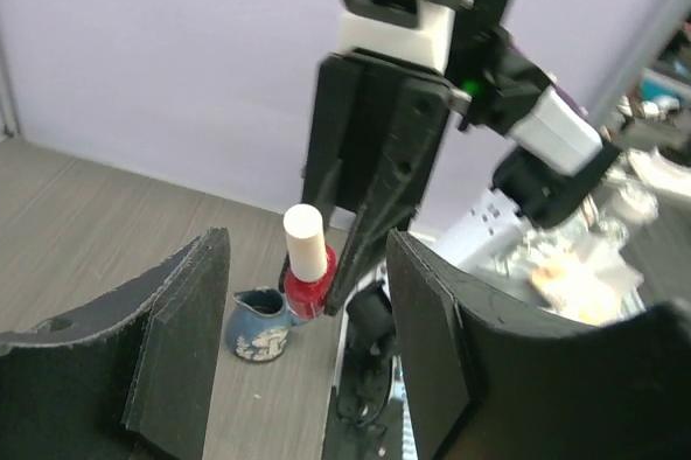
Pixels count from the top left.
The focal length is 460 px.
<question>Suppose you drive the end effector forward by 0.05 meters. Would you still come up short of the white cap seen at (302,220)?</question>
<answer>no</answer>
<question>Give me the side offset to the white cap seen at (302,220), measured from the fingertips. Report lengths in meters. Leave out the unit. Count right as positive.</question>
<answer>-0.003</answer>
